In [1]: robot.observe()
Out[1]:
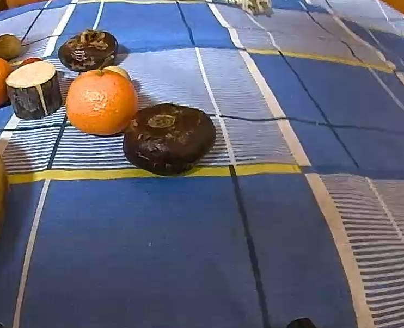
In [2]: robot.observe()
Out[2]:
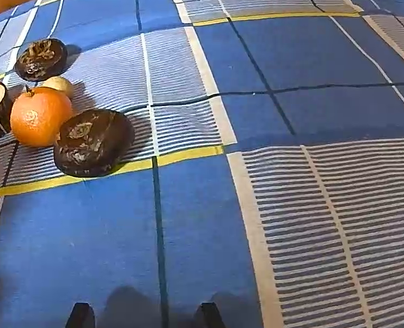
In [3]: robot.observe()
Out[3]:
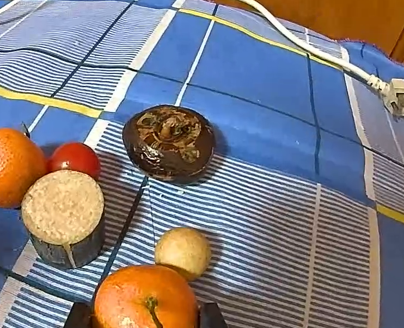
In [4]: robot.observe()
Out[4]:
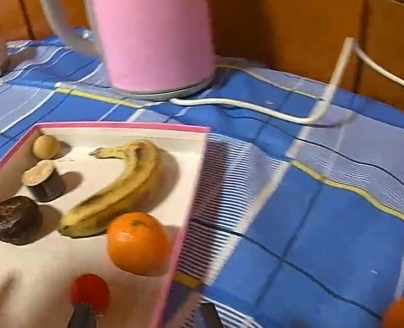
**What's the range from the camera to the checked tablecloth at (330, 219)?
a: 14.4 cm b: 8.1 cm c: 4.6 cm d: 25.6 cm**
d

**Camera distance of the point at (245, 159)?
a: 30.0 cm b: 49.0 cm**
a

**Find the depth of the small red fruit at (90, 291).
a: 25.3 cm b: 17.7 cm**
b

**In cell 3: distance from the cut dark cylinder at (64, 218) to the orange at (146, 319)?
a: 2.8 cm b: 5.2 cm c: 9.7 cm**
b

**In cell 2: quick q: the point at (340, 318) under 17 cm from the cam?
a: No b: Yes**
b

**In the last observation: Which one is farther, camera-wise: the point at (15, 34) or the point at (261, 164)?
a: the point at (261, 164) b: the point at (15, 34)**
b

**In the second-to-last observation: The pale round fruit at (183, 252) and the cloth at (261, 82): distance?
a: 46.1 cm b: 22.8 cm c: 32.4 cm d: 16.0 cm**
d

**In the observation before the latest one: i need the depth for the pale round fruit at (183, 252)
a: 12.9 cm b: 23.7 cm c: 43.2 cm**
a

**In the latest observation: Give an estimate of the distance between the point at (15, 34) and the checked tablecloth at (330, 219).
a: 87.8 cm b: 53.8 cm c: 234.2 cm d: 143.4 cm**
a

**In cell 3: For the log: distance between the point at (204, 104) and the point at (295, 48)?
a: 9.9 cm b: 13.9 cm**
b

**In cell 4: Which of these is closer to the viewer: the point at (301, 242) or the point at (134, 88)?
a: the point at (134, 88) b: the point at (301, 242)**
b

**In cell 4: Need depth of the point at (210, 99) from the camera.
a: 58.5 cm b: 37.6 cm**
b

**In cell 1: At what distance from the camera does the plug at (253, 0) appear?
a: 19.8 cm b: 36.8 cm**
b

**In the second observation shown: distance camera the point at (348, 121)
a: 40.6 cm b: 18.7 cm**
b

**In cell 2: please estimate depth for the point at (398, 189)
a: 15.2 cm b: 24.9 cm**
a

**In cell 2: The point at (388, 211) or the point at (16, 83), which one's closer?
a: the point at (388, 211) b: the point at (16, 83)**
a

